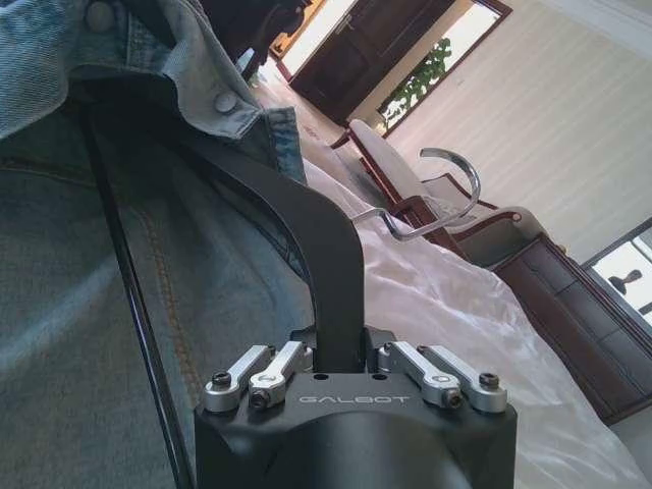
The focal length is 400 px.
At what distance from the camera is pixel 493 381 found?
122 mm

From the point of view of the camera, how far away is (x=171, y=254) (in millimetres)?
303

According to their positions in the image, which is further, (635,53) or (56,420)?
(635,53)

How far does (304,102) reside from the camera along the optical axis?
175.44 inches

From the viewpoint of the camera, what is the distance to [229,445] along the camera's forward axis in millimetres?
104

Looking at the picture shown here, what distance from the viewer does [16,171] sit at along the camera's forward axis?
23.4 centimetres

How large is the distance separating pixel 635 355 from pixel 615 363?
0.11 m

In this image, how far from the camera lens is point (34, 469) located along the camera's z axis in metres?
0.16

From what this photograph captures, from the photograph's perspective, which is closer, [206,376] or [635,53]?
[206,376]

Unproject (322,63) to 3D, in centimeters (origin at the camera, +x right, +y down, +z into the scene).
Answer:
(0.8, -200.2, 434.7)

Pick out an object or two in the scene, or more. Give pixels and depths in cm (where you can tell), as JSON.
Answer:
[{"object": "black clothes hanger", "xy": [306, 234]}, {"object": "hook", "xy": [475, 182]}, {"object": "denim", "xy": [62, 306], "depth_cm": 20.9}]

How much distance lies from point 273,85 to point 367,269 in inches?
149.27

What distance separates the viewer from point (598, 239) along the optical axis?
9.554ft

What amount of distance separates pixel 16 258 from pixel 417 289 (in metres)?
0.59

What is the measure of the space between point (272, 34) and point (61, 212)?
3.18 meters

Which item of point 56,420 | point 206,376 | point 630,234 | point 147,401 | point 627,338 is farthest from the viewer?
point 630,234

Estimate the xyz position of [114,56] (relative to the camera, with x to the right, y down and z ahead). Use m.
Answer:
(-0.129, -0.118, 0.245)

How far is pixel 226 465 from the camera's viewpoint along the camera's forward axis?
0.344 feet
